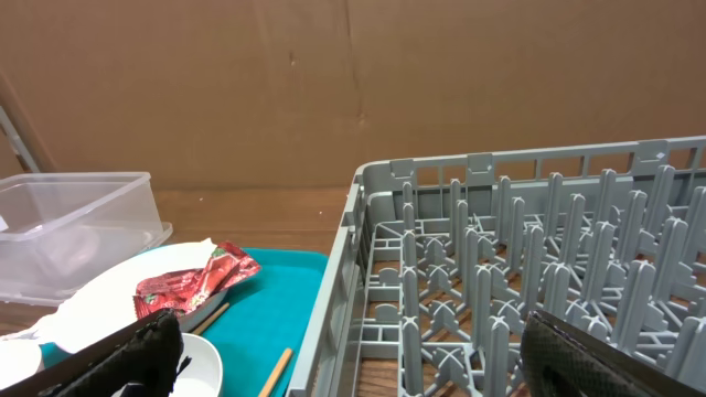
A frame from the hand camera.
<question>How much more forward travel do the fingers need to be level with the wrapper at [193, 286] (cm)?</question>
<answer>22.0 centimetres</answer>
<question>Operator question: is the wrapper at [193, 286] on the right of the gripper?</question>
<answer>nope</answer>
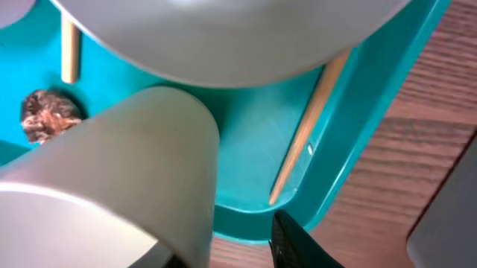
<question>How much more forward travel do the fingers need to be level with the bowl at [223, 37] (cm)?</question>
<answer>2.9 centimetres</answer>
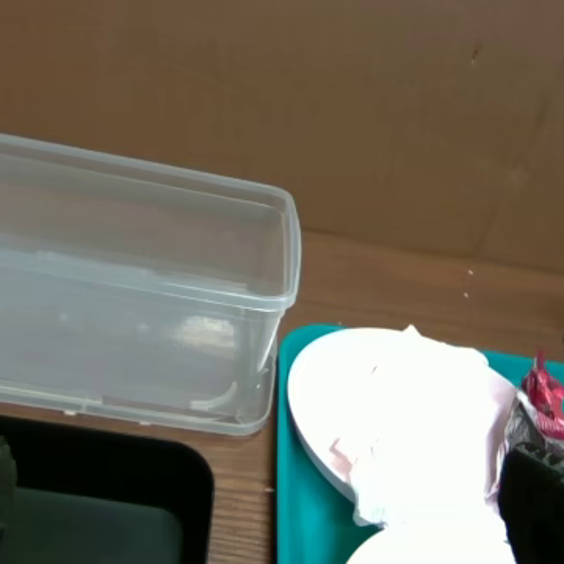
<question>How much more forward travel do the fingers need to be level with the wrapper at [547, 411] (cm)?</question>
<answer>19.1 centimetres</answer>
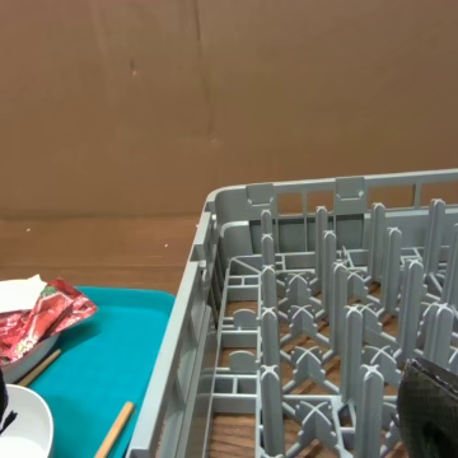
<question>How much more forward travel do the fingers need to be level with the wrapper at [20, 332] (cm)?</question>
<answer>21.8 centimetres</answer>
